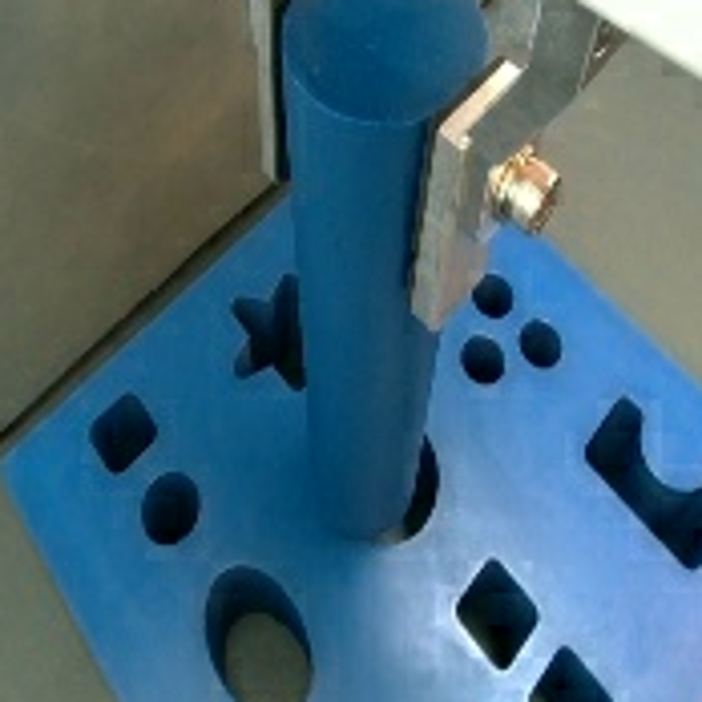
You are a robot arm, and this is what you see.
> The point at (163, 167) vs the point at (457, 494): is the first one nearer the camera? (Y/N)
N
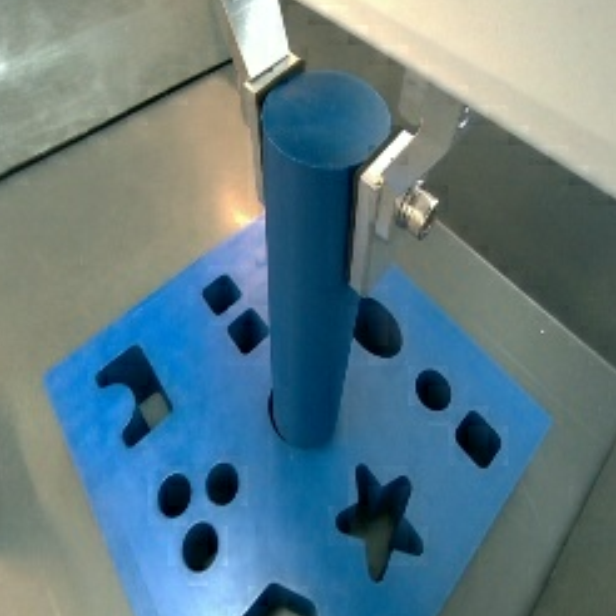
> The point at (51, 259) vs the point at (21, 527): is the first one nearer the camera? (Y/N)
N
